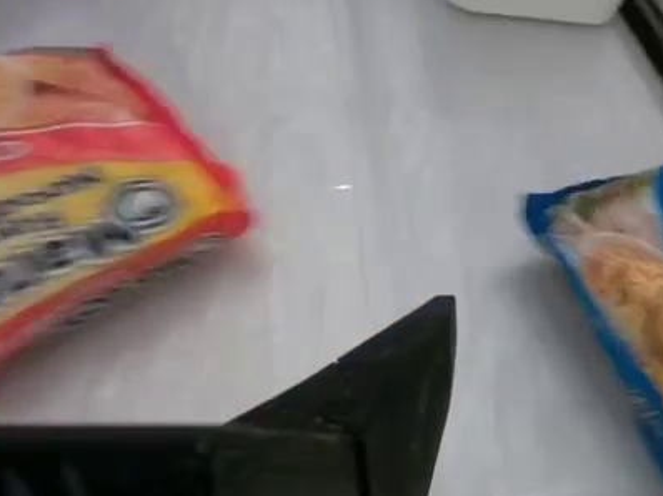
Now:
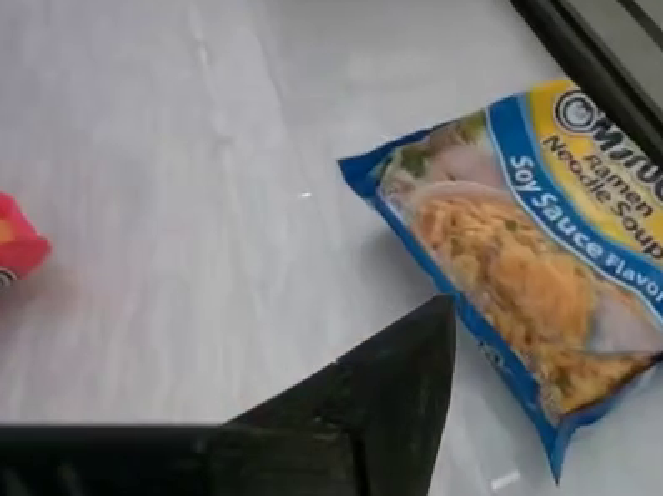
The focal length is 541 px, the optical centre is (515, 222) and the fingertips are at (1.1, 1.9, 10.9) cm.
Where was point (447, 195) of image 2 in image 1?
[615, 246]
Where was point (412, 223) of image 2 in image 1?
[581, 266]
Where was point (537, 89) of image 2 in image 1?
out of view
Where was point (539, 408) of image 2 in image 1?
out of view
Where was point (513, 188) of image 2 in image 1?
out of view
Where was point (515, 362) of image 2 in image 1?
out of view
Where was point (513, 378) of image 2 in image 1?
[661, 433]
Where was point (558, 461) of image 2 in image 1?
out of view
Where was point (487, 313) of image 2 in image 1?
[645, 366]
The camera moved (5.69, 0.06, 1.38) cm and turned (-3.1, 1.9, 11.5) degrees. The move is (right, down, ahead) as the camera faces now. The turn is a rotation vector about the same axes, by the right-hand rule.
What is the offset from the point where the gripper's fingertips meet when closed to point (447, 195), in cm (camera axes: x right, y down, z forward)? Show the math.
In image 1: (615, 246)
Lens distortion: small
Corrected for the turn = (615, 246) rotated by (3.1, -1.9, -11.5) degrees = (597, 198)
Disparity in x = 597 - 447 = 150 px
Pixels from centre = 597 - 515 = 82 px
Depth = (focal length * move right - pixels from centre * move ahead) / disparity = (541 * 5.69 - 82 * 1.38) / 150 = (3078.29 - 113.16) / 150 = 2965.13 / 150 = 19.8 cm
Right of the camera = (x - centre x) * depth / focal length = (447 - 515) * 19.8 / 541 = -2.5 cm
Down from the camera = (y - centre y) * depth / focal length = (195 - 222) * 19.8 / 541 = -1.0 cm
Offset = (right, down, depth) - fingertips = (-2.5, -1.0, 19.8) - (1.1, 1.9, 10.9) = (-3.6, -2.9, 8.9) cm
Is that point where the fingertips would close? no
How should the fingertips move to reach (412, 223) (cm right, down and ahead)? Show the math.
In image 1: (581, 266)
Lens distortion: small
Corrected for the turn = (581, 266) rotated by (3.1, -1.9, -11.5) degrees = (567, 225)
Disparity in x = 567 - 412 = 155 px
Pixels from centre = 567 - 515 = 52 px
Depth = (focal length * move right - pixels from centre * move ahead) / disparity = (541 * 5.69 - 52 * 1.38) / 155 = (3078.29 - 71.76) / 155 = 3006.53 / 155 = 19.4 cm
Right of the camera = (x - centre x) * depth / focal length = (412 - 515) * 19.4 / 541 = -3.7 cm
Down from the camera = (y - centre y) * depth / focal length = (223 - 222) * 19.4 / 541 = 0.0 cm
Offset = (right, down, depth) - fingertips = (-3.7, 0.0, 19.4) - (1.1, 1.9, 10.9) = (-4.8, -1.9, 8.5) cm
Is that point where the fingertips would close? no
